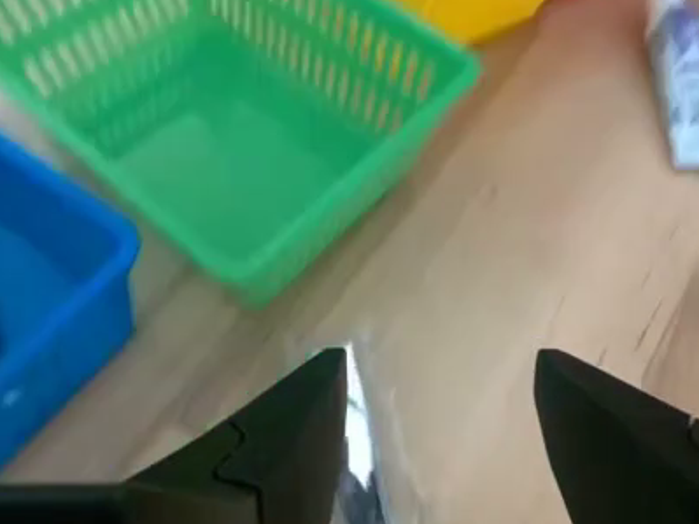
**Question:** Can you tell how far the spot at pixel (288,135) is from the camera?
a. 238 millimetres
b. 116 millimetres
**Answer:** a

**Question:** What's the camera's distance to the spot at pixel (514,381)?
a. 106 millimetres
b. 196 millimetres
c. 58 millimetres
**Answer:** b

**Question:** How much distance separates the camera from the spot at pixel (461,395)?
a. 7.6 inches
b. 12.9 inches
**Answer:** a

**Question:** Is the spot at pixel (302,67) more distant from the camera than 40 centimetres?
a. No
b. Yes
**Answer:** a

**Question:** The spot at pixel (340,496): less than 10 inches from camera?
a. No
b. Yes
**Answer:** b

